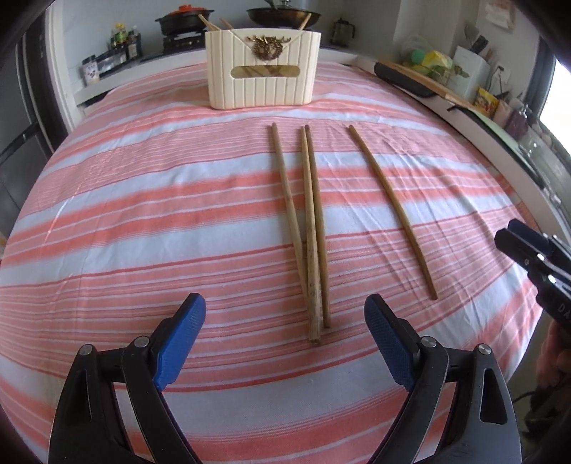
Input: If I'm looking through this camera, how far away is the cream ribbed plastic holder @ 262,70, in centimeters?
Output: Seen from the camera, the cream ribbed plastic holder @ 262,70 lies at a depth of 24.1 centimeters.
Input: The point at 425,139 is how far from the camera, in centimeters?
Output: The point at 425,139 is at a depth of 29.3 centimeters.
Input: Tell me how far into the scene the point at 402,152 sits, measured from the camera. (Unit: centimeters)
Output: The point at 402,152 has a depth from the camera of 24.9 centimeters.
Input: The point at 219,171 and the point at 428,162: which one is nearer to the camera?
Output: Comparing how far the point at 219,171 and the point at 428,162 are from the camera, the nearer is the point at 219,171.
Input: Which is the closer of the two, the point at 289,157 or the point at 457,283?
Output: Of the point at 289,157 and the point at 457,283, the one in front from the camera's view is the point at 457,283.
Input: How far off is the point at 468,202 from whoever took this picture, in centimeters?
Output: Along the camera's viewing axis, the point at 468,202 is 20.5 centimeters out.
